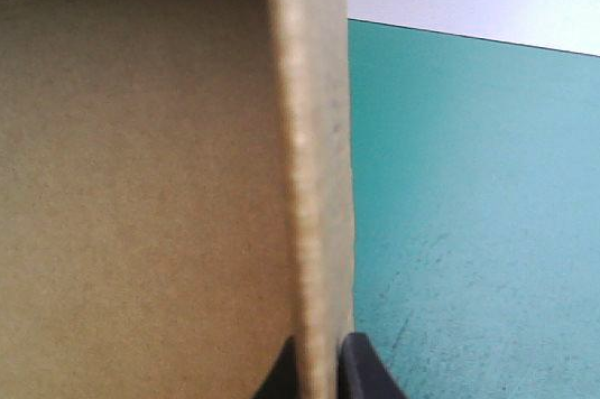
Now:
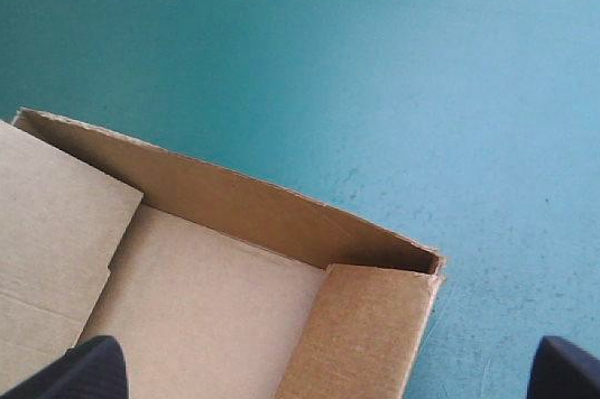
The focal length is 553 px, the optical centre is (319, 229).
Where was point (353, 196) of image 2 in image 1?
[439, 260]
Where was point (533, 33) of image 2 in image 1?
out of view
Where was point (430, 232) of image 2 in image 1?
[511, 308]
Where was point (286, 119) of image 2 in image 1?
[386, 179]
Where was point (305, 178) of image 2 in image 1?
[395, 236]
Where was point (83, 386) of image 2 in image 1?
on the gripper
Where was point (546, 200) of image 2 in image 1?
out of view
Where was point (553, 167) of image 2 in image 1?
out of view
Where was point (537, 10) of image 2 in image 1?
out of view
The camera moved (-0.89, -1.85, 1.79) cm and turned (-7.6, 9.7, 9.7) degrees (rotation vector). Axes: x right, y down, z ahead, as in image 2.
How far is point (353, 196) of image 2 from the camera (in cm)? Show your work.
Match in image 1: (439, 260)
Lens distortion: small
Corrected for the turn = (439, 260) rotated by (7.6, -9.7, -9.7) degrees = (341, 174)
Shift in y = 174 - 196 = -22 px
Pixels from centre = 174 - 229 = -55 px
Depth = (focal length * move down - pixels from centre * move ahead) / shift = (553 * (-1.85) - (-55) * 1.79) / (-22) = (-1023.05 - (-98.45)) / (-22) = -924.6 / (-22) = 42.0 cm
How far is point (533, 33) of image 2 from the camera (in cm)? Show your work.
Match in image 1: out of view, so can't triangulate
Estimated depth ≈ 45.3 cm
